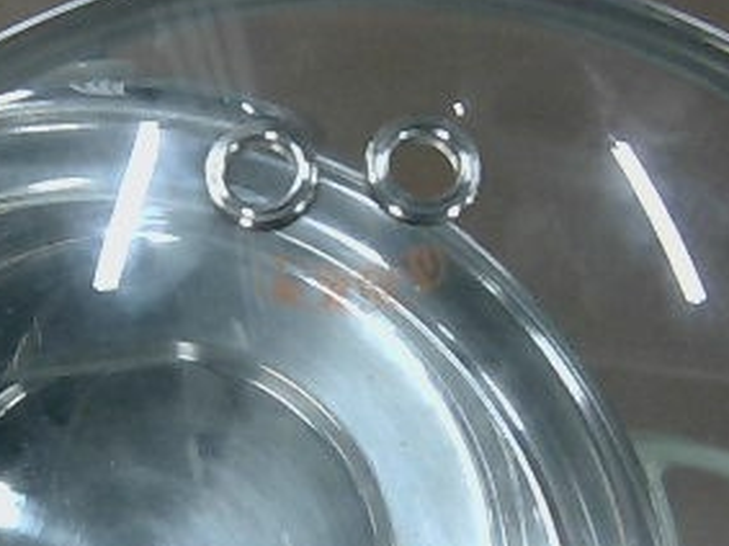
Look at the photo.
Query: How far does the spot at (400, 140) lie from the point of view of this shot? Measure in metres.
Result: 0.230m
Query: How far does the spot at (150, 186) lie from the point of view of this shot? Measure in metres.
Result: 0.222m
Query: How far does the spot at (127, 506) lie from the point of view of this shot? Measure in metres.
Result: 0.244m
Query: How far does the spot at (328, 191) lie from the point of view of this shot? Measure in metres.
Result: 0.224m
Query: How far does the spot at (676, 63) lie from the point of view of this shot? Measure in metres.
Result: 0.209m
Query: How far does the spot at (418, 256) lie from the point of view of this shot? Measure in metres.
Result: 0.234m
